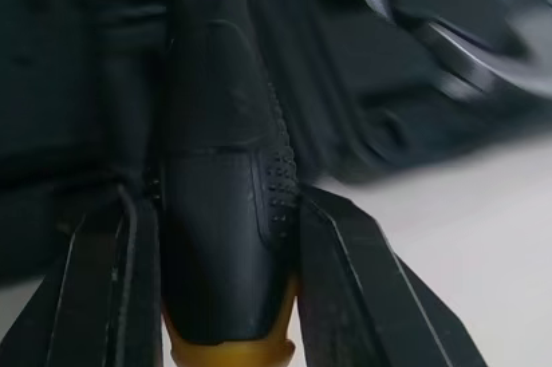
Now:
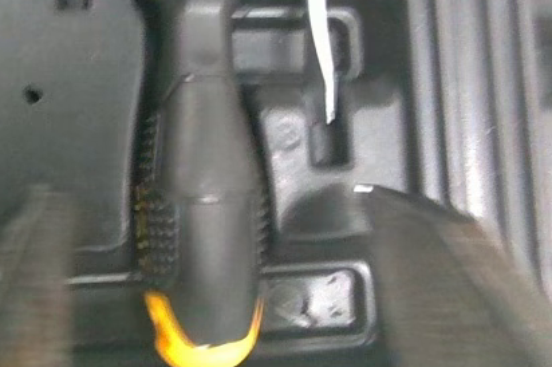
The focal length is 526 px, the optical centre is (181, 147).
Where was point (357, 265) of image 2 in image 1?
hidden
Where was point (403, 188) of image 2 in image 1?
hidden
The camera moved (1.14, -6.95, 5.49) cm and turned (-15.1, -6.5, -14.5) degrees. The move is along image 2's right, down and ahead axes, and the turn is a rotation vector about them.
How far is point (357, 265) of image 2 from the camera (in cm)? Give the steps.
Same point in image 1: hidden, so can't triangulate
Depth by eye ≈ 12.1 cm
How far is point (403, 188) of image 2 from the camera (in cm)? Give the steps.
Same point in image 1: hidden, so can't triangulate
Depth by eye ≈ 11.0 cm
